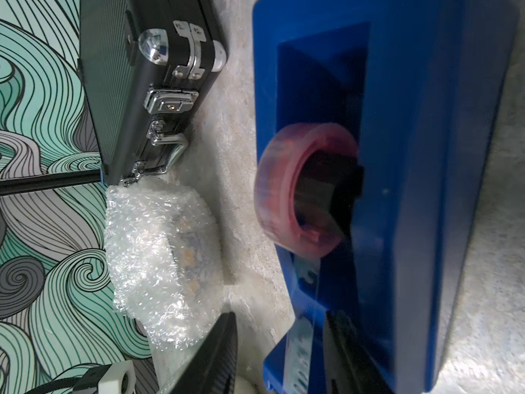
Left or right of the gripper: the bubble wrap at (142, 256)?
Left.

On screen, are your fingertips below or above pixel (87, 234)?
Below.

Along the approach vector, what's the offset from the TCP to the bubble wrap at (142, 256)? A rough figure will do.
Approx. 11 centimeters.

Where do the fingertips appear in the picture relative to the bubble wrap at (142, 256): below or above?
Below.

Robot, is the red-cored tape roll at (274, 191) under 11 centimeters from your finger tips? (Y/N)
Y.

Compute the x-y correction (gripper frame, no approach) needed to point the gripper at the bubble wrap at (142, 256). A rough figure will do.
Left by 12 centimeters and down by 6 centimeters.

